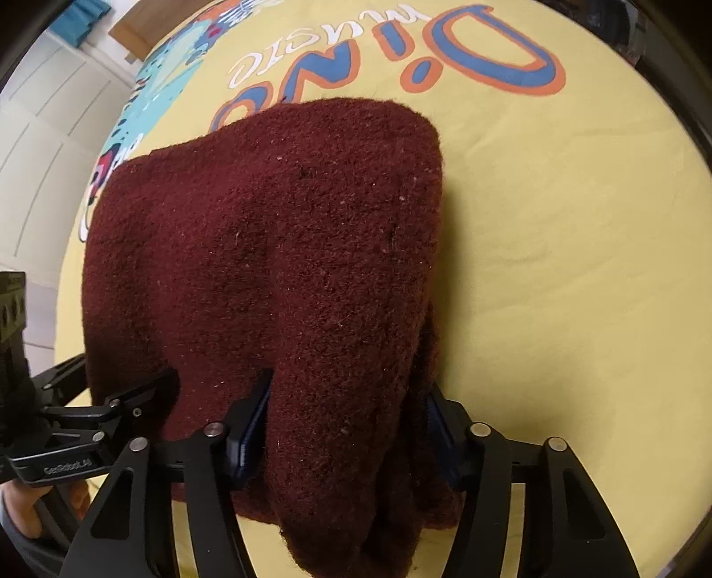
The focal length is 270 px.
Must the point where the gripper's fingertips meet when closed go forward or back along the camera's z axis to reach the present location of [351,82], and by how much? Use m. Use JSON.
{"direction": "forward", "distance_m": 0.037}

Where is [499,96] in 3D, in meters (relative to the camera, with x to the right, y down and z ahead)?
(0.100, -0.141, 0.125)

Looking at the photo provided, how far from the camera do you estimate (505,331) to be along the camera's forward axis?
112 millimetres

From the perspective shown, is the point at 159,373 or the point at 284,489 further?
the point at 159,373

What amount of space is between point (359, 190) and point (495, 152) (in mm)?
100

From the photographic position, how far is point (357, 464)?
0.079 meters

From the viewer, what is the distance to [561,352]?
10.0 cm

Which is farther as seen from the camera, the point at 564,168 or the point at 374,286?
the point at 564,168

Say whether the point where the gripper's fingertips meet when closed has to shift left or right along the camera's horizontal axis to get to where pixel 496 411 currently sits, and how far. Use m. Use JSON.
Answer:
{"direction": "right", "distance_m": 0.066}

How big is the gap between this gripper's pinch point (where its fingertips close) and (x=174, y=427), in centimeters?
11.5

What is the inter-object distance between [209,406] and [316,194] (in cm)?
11.8

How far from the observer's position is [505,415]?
0.105 m

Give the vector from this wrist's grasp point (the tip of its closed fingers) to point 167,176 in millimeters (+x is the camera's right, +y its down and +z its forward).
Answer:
(-118, -118, 4)

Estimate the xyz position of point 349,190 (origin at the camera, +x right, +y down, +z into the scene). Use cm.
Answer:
(-0.1, -3.8, 8.7)

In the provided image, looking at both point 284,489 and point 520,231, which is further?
point 520,231

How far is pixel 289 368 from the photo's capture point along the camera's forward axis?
3.38 inches

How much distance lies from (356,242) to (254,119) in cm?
10.5

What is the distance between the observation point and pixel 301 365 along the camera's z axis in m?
0.084

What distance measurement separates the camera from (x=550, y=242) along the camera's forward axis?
0.109m

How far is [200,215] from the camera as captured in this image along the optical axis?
11.6 centimetres

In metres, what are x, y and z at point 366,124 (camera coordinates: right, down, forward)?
(0.006, -0.073, 0.094)

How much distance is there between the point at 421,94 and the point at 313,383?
0.616ft

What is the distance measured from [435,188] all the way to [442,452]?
8.8cm

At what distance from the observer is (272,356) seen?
0.390 ft
